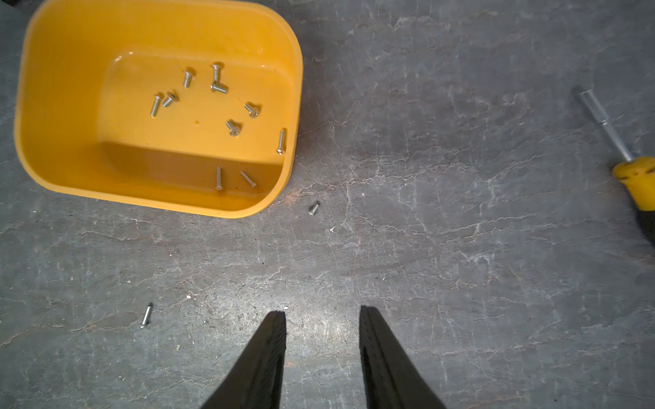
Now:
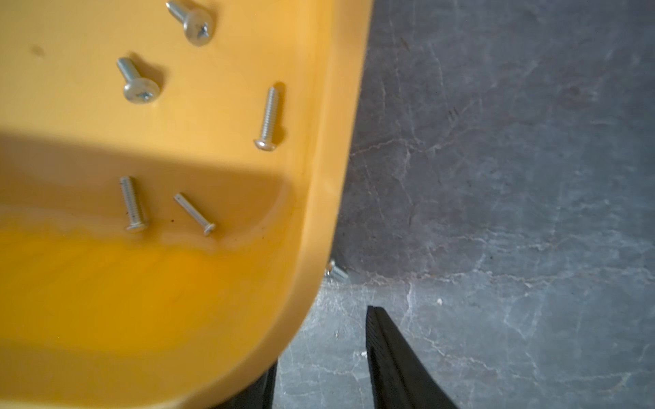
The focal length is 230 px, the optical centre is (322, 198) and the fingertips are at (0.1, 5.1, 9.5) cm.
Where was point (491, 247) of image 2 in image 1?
[380, 163]
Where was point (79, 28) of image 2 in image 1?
[208, 112]
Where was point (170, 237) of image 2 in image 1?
[233, 193]
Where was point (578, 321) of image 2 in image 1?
[437, 196]
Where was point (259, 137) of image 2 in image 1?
[278, 148]
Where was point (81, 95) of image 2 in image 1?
[207, 135]
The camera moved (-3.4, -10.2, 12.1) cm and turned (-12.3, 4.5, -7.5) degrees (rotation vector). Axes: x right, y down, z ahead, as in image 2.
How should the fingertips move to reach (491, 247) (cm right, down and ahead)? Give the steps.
In image 1: (380, 163)
Lens distortion: small
Without the rotation = (380, 163) rotated by (12.3, -4.5, 7.5) degrees = (371, 118)
Shift in y = 118 − 247 = -129 px
Pixels from centre = 118 − 198 = -80 px
Depth = (focal length × move down − pixels from centre × move ahead) ÷ shift = (230 × (-10.2) − (-80) × 12.1) ÷ (-129) = (-2346 − (-968)) ÷ (-129) = -1378 ÷ (-129) = 10.7 cm
Right of the camera ≈ 7.9 cm
Down from the camera ≈ 2.1 cm
Offset = (right, down, depth) − fingertips = (7.9, 2.1, 10.7) − (0.1, 5.1, 9.5) = (7.8, -3.0, 1.2) cm
If I closed now, would that point be between the fingertips? no
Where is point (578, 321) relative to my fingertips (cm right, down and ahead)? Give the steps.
In image 1: (437, 196)
Lens distortion: small
Without the rotation = (437, 196) rotated by (12.3, -4.5, 7.5) degrees = (420, 161)
Shift in y = 161 − 321 = -160 px
Pixels from centre = 161 − 198 = -37 px
Depth = (focal length × move down − pixels from centre × move ahead) ÷ shift = (230 × (-10.2) − (-37) × 12.1) ÷ (-160) = (-2346 − (-447.7)) ÷ (-160) = -1898.3 ÷ (-160) = 11.9 cm
Right of the camera ≈ 13.3 cm
Down from the camera ≈ 6.0 cm
Offset = (right, down, depth) − fingertips = (13.3, 6.0, 11.9) − (0.1, 5.1, 9.5) = (13.2, 0.9, 2.4) cm
If I closed now, would that point be between the fingertips? no
